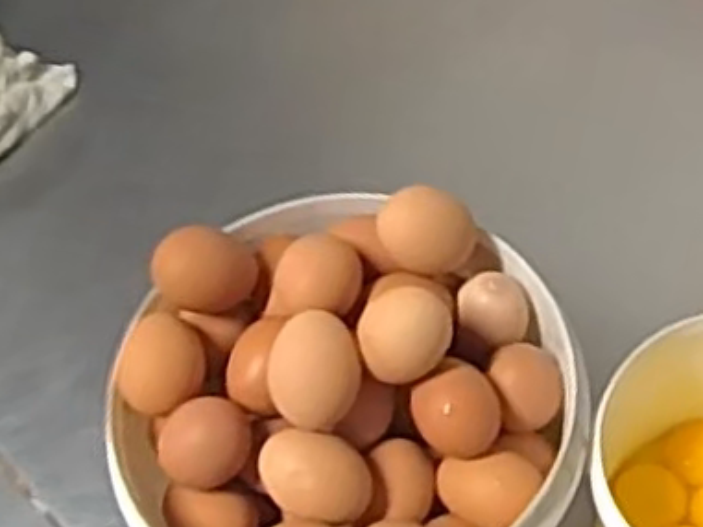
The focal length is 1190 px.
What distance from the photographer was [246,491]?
596mm

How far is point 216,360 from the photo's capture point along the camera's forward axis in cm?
61.4

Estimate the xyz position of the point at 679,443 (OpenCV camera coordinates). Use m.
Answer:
(0.194, 0.106, 0.684)

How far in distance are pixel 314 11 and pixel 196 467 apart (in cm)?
46.6

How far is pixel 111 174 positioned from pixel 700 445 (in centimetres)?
45.2

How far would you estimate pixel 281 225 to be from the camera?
2.141ft

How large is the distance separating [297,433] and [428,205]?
0.426ft

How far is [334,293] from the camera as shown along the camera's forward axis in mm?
594

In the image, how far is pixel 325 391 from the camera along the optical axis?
1.838ft

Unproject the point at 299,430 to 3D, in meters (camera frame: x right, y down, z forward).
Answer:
(-0.024, 0.080, 0.565)

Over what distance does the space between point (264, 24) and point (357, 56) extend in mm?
85

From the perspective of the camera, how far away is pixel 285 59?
89.8 centimetres

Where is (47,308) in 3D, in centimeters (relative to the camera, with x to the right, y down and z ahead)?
(-20.0, 3.1, 80.8)

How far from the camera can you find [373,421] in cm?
59.7

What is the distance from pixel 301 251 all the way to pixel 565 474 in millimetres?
171

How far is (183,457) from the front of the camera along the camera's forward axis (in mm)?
577

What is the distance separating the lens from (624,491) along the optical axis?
26.14 inches

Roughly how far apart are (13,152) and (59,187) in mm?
48
